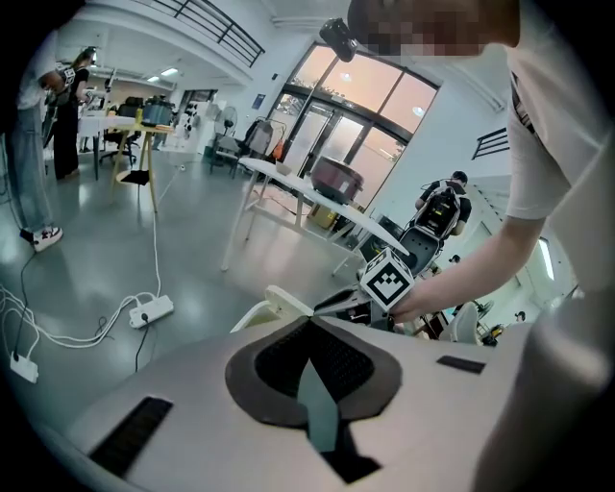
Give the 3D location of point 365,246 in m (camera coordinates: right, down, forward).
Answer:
(1.053, 0.029, 2.591)

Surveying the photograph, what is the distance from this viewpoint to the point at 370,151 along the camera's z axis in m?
2.826

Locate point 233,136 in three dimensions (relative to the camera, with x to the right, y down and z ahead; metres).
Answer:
(-2.122, -3.034, 3.252)

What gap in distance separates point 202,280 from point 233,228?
15.55 inches

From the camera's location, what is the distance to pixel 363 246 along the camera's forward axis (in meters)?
2.605

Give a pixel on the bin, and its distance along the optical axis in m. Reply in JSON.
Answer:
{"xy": [270, 308], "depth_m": 0.463}

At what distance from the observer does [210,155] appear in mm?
3178

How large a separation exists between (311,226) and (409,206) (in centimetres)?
210.6

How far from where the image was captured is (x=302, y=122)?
2.996 m

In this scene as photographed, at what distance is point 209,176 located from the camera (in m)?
2.205

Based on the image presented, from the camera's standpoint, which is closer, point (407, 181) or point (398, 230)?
point (398, 230)

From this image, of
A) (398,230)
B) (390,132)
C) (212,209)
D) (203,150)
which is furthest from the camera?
(203,150)

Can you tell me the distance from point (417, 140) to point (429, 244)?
2674mm

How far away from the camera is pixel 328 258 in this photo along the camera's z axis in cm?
191.6

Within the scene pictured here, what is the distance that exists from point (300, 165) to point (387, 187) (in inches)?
83.45

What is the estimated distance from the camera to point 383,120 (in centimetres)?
242.8

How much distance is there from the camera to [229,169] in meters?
3.171

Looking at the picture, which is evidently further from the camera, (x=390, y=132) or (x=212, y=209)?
(x=390, y=132)
